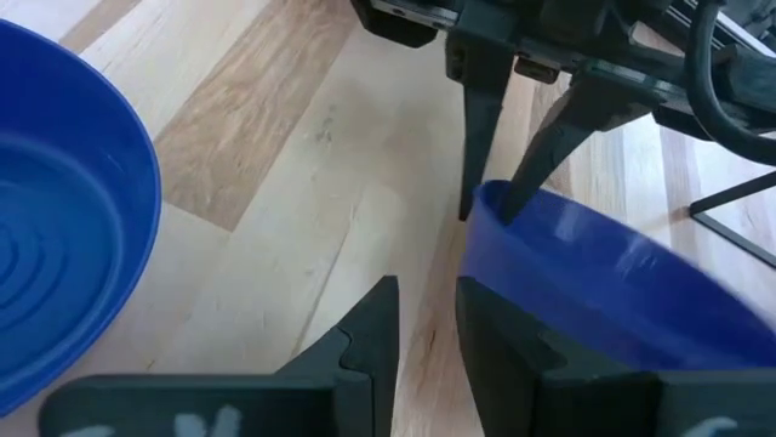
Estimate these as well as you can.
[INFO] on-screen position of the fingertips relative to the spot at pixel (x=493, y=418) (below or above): above
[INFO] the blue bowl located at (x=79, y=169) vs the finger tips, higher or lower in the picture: higher
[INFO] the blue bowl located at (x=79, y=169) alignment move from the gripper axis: left 12.1 cm and up 2.4 cm
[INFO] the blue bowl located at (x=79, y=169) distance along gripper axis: 4.1 cm
